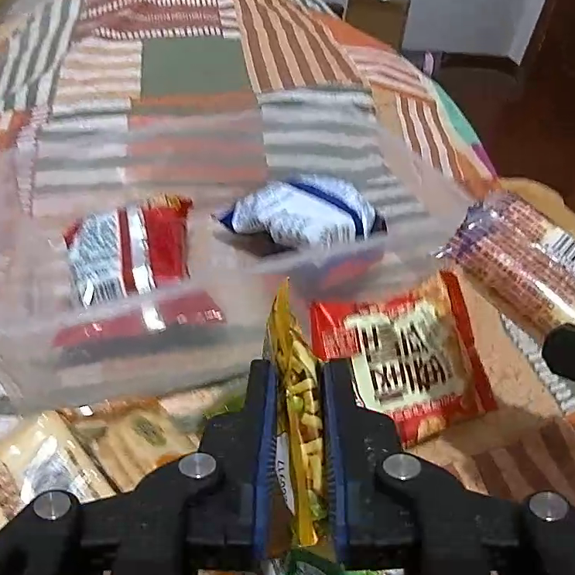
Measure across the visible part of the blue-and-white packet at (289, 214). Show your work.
Physical size ~ 9.7 cm
Endpoints: (221, 224), (371, 204)
Size in the image = sqrt((371 - 221)**2 + (224 - 204)**2) = 151 px
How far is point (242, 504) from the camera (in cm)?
7.3
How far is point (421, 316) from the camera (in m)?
0.236
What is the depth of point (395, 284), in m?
0.248
